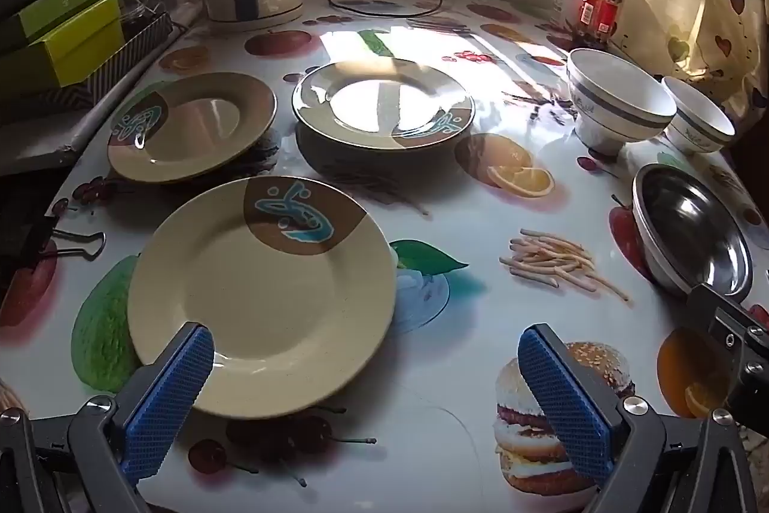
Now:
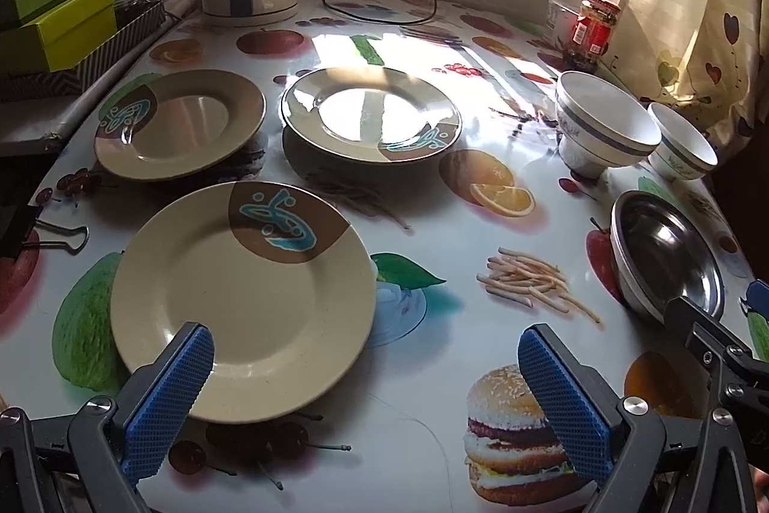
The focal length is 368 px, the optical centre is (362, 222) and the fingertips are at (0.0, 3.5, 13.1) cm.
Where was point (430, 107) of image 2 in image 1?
[442, 93]
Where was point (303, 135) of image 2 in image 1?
[316, 128]
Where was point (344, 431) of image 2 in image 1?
[369, 423]
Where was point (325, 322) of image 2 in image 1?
[344, 312]
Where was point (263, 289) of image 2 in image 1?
[281, 282]
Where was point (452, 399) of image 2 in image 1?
[480, 385]
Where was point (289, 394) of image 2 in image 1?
[308, 387]
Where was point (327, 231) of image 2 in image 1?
[344, 221]
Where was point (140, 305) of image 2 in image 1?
[158, 306]
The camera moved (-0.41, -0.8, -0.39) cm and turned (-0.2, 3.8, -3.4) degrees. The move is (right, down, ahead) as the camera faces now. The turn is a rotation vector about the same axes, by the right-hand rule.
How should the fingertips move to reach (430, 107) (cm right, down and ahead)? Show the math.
In image 1: (442, 93)
Lens distortion: too large to triangulate
Depth ≈ 31.0 cm
Right of the camera ≈ 6.1 cm
Down from the camera ≈ -10.1 cm
Offset = (right, down, depth) - fingertips = (6.1, -10.1, 31.0) - (0.0, 3.5, 13.1) = (6.1, -13.6, 17.9) cm
Between the fingers? no
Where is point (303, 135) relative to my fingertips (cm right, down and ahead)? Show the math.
In image 1: (316, 128)
Lens distortion: small
With the camera's turn undone = (316, 128) rotated by (0.2, -3.8, 3.4) degrees = (297, 122)
Shift in y = 122 - 135 = -13 px
Pixels from centre = 122 - 222 = -100 px
Depth = (focal length * move down - pixels from centre * move ahead) / shift = (368 * (-0.8) - (-100) * (-0.39)) / (-13) = (-294.4 - 39) / (-13) = -333.4 / (-13) = 25.6 cm
Right of the camera ≈ -4.2 cm
Down from the camera ≈ -6.2 cm
Offset = (right, down, depth) - fingertips = (-4.2, -6.2, 25.6) - (0.0, 3.5, 13.1) = (-4.2, -9.7, 12.5) cm
Between the fingers? no
